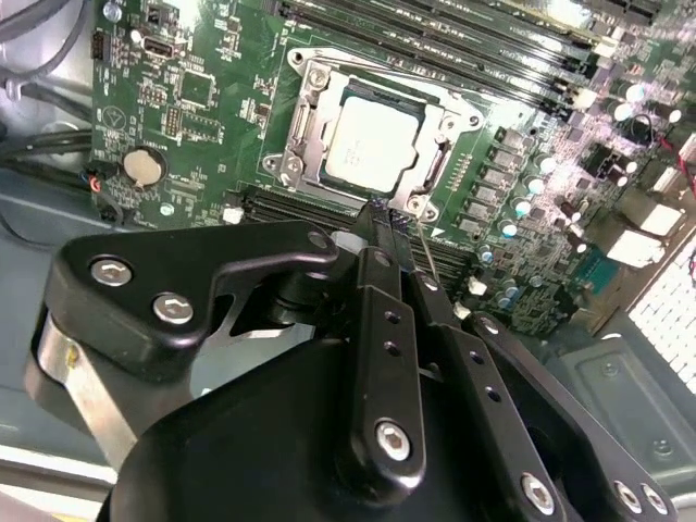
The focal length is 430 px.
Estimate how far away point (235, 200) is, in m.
0.229
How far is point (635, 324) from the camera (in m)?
0.231
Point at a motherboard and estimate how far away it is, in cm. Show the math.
Location: (525, 127)
Endpoints: (94, 168), (687, 168)
Span in the image = 687 − 94 = 593 px
Physical span ≈ 30.6 cm
Distance from the camera = focal length × physical span / span in the image = 430 × 30.6 / 593 = 22.2 cm
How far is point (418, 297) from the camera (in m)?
0.115
